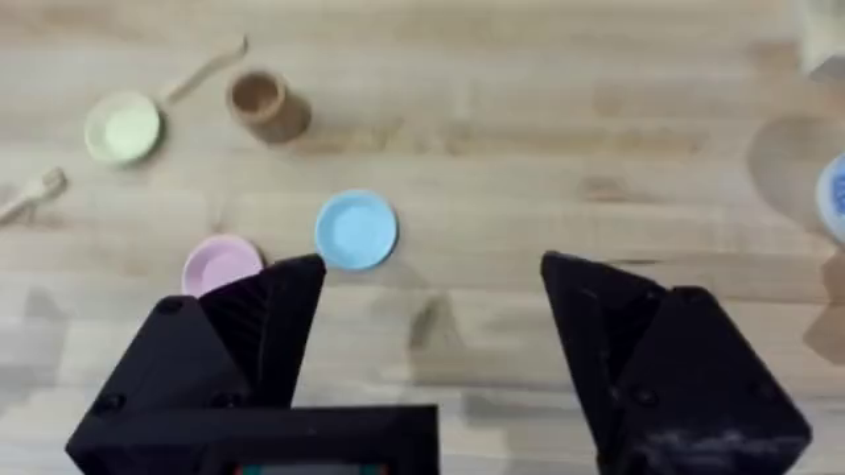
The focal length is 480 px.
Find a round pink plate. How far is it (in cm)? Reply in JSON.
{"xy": [222, 264], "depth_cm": 46.8}
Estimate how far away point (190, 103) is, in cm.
51.7
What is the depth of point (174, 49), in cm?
53.5
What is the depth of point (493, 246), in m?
0.462
